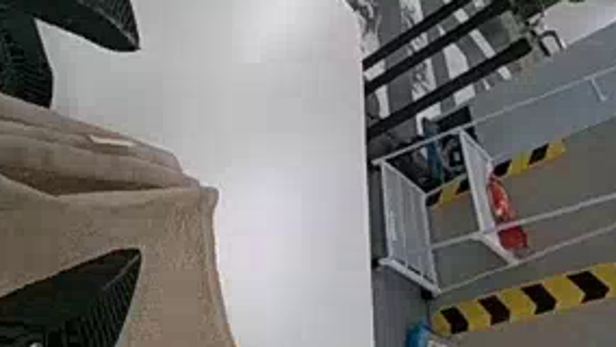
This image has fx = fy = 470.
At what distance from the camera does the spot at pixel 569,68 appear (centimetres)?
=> 229.1 centimetres
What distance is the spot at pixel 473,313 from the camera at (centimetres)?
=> 204.0 centimetres
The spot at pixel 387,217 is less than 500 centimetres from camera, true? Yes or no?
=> Yes
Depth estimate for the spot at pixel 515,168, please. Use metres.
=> 2.213 metres
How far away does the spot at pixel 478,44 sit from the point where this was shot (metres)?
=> 5.954 metres
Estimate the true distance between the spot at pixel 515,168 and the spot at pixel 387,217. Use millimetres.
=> 689 millimetres
